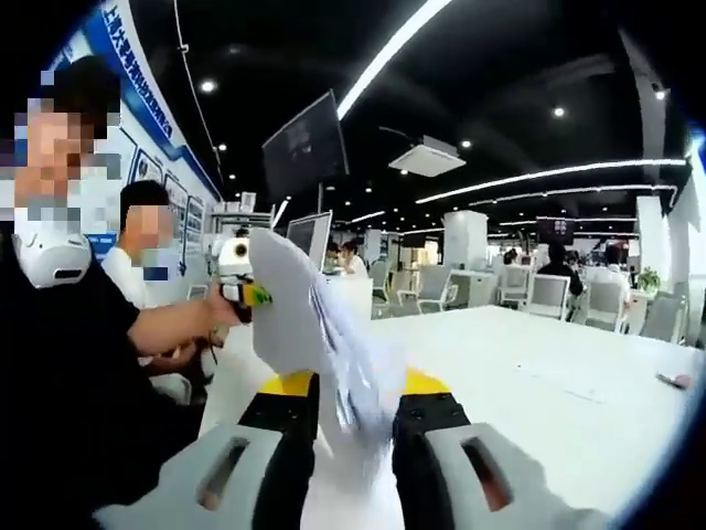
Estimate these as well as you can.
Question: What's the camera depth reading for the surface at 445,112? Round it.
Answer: Close to 2.3 meters.

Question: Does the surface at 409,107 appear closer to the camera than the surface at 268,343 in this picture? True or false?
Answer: False

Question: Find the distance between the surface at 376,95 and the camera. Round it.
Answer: The surface at 376,95 sits about 2.2 meters away.

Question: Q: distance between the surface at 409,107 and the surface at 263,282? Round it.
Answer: Somewhere around 3.0 meters.

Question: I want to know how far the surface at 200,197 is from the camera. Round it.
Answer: Close to 3.4 meters.

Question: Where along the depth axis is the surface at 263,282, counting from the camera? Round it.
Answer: The surface at 263,282 sits about 0.3 meters away.

